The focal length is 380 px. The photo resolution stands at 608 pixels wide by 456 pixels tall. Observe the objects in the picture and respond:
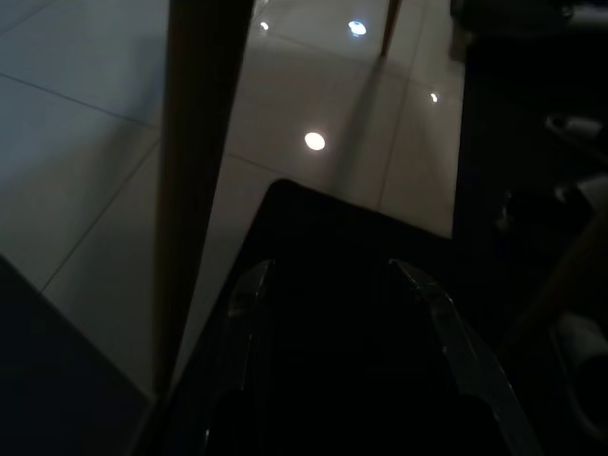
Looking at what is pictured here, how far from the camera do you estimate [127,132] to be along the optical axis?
0.927 meters

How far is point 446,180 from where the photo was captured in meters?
1.003

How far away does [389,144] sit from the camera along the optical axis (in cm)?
104.8

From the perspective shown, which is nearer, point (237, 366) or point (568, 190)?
point (237, 366)

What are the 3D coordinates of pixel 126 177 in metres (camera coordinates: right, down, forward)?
(-0.403, -0.118, 0.860)

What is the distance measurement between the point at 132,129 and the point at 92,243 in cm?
32.2

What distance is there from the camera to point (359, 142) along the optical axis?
1.036 m

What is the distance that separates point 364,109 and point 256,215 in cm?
49.9

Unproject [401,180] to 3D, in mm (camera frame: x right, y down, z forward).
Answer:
(251, -127, 983)

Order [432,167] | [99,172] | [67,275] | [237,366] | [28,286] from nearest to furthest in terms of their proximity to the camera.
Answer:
[237,366]
[28,286]
[67,275]
[99,172]
[432,167]

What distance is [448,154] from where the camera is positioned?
105.9 centimetres

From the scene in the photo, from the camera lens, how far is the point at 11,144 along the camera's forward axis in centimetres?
86.2

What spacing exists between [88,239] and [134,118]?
1.159ft

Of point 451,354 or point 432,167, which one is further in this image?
point 432,167

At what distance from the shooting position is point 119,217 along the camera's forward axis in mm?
806

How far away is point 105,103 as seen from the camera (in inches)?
38.08

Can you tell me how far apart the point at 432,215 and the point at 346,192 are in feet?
0.719

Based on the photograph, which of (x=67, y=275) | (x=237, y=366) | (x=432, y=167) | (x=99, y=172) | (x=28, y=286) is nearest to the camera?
(x=237, y=366)

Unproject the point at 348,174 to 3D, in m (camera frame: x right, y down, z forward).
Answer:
(0.111, -0.139, 0.967)

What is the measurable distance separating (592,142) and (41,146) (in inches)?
57.11

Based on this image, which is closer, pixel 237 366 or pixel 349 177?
pixel 237 366

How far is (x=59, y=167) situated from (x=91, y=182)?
8.7cm

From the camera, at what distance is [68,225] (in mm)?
781
